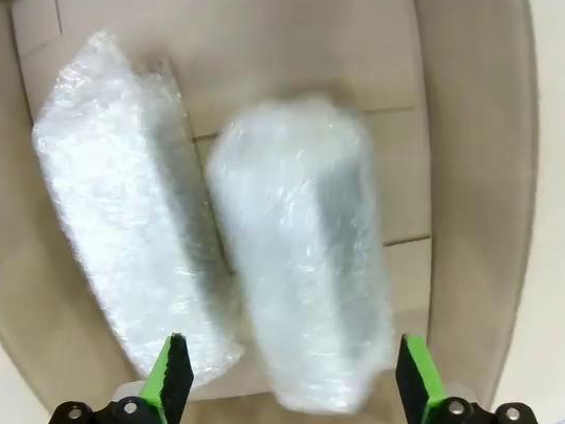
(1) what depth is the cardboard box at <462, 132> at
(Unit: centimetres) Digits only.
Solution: 18.2
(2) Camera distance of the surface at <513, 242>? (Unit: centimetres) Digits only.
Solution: 15.2
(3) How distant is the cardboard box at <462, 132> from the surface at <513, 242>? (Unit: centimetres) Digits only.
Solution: 6.4
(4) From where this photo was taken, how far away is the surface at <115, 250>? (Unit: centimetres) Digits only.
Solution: 15.5
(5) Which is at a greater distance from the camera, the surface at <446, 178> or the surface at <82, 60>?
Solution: surface at <446, 178>
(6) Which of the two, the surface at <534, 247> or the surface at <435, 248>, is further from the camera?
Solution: surface at <435, 248>
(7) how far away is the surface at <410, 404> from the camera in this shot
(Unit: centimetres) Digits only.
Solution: 11.5
